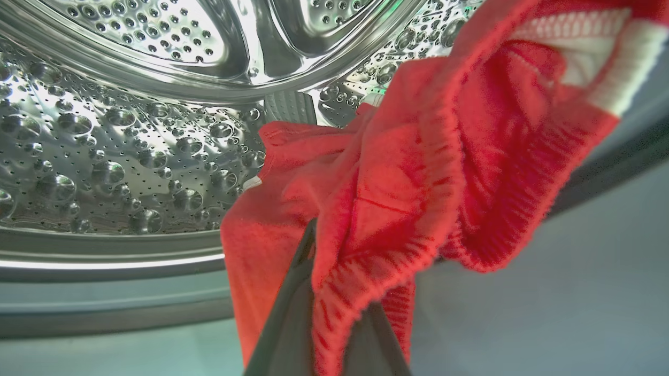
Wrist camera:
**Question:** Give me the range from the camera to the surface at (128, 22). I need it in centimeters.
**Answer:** 27.6 centimeters.

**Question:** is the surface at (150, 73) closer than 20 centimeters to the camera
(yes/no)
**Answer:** No

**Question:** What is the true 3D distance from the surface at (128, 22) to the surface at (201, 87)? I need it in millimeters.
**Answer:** They're about 98 millimeters apart.

